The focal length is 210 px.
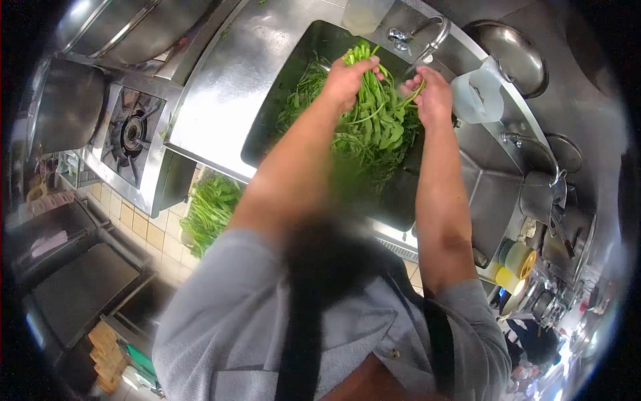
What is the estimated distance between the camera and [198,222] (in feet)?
2.06

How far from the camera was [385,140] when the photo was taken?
465 millimetres

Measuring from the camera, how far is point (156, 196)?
50.3 cm

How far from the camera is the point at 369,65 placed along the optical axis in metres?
0.30

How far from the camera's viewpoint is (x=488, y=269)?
619 mm

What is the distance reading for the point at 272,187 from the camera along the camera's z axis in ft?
0.97

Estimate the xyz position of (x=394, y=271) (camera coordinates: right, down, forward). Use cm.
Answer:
(11.7, 11.0, 29.5)

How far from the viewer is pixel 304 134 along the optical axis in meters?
0.32

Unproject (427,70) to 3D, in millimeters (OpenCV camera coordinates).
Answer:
(211, -258, 305)

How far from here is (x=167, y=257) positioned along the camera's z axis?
1.27m

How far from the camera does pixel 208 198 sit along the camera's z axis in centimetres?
62.7

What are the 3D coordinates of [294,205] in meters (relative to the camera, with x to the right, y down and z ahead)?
(-0.036, 0.006, 0.285)
